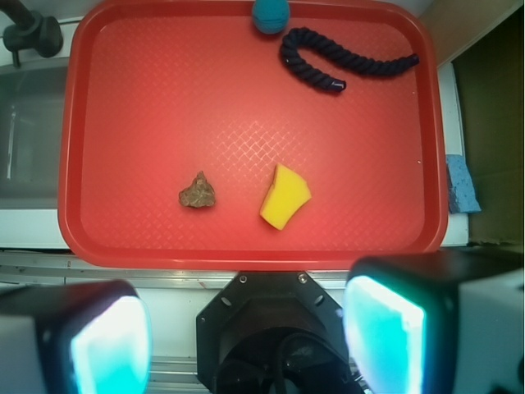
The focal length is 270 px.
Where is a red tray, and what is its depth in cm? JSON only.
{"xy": [245, 98], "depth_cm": 29.9}
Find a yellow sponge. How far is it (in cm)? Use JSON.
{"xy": [284, 197], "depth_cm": 26.2}
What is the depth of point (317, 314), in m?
0.26
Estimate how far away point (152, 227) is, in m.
0.29
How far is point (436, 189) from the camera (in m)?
0.28
